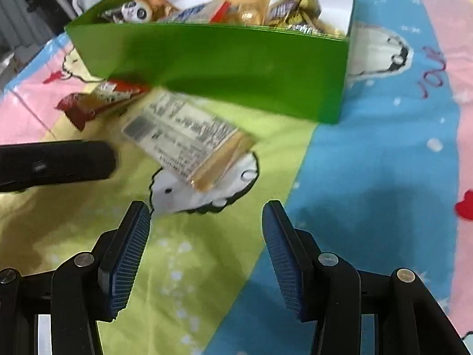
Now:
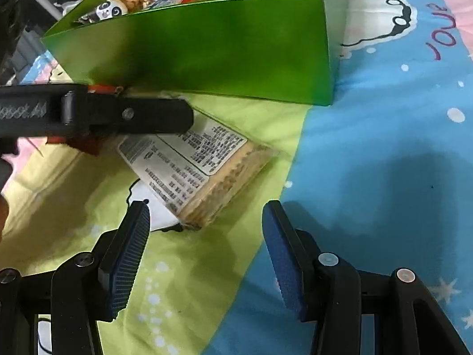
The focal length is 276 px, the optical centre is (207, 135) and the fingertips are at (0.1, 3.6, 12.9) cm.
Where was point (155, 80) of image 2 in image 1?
[173, 83]
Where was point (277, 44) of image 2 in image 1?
[297, 71]
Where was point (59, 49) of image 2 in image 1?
[83, 40]
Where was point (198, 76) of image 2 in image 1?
[215, 84]
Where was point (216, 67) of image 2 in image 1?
[233, 80]
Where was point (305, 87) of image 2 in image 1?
[314, 108]
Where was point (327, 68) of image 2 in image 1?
[338, 98]
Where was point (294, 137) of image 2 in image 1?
[301, 148]
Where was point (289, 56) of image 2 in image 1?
[304, 83]
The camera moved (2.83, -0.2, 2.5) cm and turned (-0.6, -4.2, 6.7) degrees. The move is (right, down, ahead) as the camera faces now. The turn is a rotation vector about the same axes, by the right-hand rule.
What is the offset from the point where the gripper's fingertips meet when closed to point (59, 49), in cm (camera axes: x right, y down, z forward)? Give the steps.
In image 1: (83, 40)
Lens distortion: too large to triangulate
Depth by eye ≈ 22.6 cm
Right of the camera ≈ -14.0 cm
Down from the camera ≈ -8.2 cm
From the fingertips = (right, down, depth) - fingertips = (-14.0, -8.2, 22.6) - (0.1, 3.6, 12.9) = (-14.1, -11.8, 9.7) cm
Between the fingers? no
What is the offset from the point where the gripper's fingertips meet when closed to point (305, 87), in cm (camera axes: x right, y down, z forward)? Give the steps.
In image 1: (314, 108)
Lens distortion: too large to triangulate
Depth by eye ≈ 14.6 cm
Right of the camera ≈ 5.5 cm
Down from the camera ≈ -2.7 cm
From the fingertips = (right, down, depth) - fingertips = (5.5, -2.7, 14.6) - (0.1, 3.6, 12.9) = (5.4, -6.3, 1.7) cm
Between the fingers? no
